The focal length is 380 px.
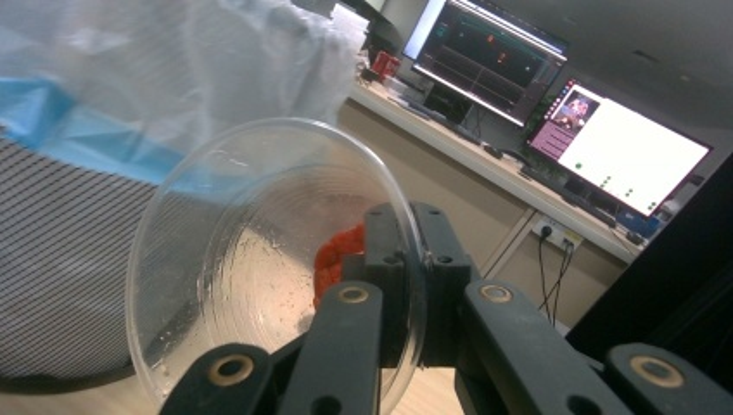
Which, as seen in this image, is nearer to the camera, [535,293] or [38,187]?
[38,187]

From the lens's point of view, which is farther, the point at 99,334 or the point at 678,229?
the point at 678,229

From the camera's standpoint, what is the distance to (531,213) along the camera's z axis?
1.411 metres

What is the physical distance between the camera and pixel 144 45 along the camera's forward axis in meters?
0.133

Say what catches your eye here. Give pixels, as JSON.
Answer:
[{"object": "clear plastic bowl", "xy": [268, 260]}]

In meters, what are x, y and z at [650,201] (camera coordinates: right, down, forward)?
(1.175, -0.030, 1.530)

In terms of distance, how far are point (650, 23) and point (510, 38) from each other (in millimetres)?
2366

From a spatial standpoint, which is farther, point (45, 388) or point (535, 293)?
point (535, 293)

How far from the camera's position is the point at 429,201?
1.541 meters

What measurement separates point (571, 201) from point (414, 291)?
1677 millimetres

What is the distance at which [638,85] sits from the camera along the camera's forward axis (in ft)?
10.690

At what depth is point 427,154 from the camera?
1.491 meters

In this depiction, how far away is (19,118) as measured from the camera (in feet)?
0.400

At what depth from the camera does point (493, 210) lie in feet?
4.790

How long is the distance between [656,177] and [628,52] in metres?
2.363

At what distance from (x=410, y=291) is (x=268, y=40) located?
0.121m

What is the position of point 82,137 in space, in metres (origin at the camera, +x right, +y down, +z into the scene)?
(-0.105, -0.026, 0.138)

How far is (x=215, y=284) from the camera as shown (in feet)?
0.524
